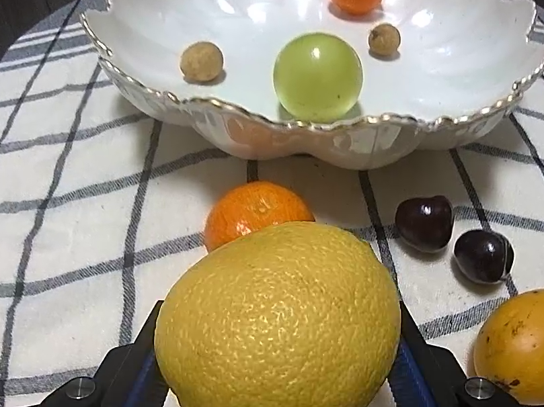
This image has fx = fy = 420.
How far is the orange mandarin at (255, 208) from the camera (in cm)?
17.1
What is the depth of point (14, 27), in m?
0.76
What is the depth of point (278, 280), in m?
0.08
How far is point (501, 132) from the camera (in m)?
0.24
